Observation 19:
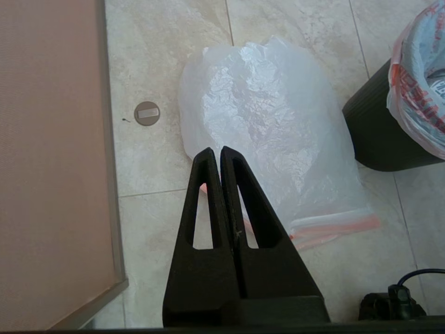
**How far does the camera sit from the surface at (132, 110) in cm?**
About 68.6cm from the camera.

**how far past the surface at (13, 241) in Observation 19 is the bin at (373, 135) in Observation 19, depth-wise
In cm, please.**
It's 32.4cm deeper.

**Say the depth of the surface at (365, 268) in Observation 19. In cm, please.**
66.1cm.

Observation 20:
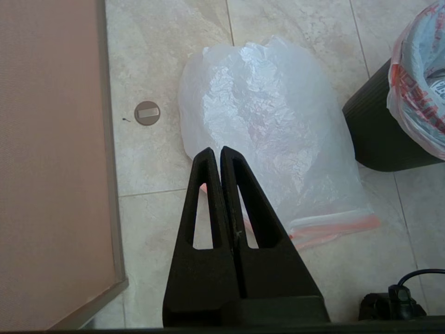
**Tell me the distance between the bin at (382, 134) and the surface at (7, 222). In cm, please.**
It comes to 59.1cm.

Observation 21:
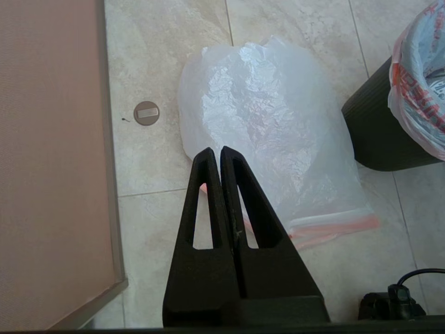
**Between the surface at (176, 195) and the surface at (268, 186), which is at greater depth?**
The more distant is the surface at (176, 195).

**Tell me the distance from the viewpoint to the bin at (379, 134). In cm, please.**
Roughly 58.7cm from the viewpoint.

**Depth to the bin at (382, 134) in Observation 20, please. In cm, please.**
Looks like 57.7cm.

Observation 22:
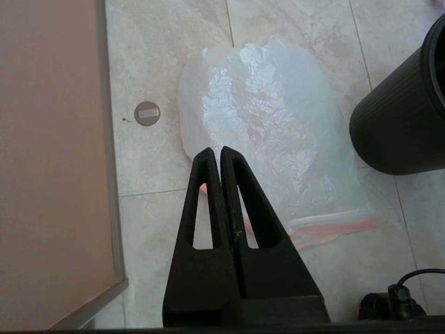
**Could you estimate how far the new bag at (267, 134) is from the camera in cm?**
Roughly 55.3cm.

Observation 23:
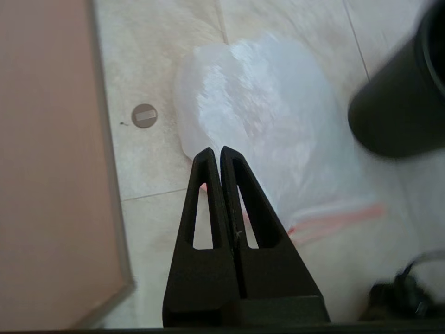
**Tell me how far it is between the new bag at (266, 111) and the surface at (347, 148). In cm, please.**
Close to 20.8cm.

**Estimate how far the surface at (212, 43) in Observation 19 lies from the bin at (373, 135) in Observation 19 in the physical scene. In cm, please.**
Roughly 42.2cm in a straight line.

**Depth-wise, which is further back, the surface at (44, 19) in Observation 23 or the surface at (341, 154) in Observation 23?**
The farther one is the surface at (341, 154) in Observation 23.

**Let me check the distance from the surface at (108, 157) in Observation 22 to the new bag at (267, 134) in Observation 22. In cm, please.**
Best guess: 31.9cm.

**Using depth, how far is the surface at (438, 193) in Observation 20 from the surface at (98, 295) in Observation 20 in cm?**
~72.4cm

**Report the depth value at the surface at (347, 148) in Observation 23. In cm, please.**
I'd estimate 64.8cm.

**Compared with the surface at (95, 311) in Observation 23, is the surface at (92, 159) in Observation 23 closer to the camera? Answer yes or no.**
No.

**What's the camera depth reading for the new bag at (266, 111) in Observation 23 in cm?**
The new bag at (266, 111) in Observation 23 sits about 55.4cm away.

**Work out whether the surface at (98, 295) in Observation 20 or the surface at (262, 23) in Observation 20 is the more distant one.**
The surface at (262, 23) in Observation 20.

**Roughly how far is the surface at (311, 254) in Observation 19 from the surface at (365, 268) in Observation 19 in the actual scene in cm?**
About 11.4cm apart.

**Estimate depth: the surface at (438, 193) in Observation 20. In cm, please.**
It's roughly 70.9cm from the lens.

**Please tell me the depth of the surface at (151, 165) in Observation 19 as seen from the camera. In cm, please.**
Its depth is about 65.8cm.

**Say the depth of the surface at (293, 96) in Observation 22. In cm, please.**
It's 57.3cm away.

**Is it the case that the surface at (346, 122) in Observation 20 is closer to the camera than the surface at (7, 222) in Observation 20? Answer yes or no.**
No.

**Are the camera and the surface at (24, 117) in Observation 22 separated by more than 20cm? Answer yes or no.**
Yes.

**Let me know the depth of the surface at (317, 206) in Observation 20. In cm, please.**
That's 61.5cm.

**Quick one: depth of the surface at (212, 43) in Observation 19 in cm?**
I'd say 75.2cm.

